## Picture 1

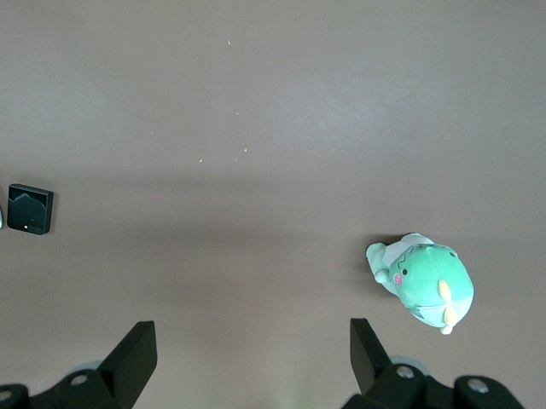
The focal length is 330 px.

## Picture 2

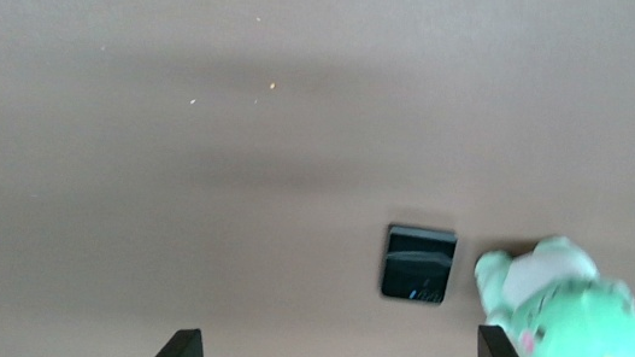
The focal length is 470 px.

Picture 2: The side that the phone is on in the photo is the right.
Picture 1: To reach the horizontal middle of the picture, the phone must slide right.
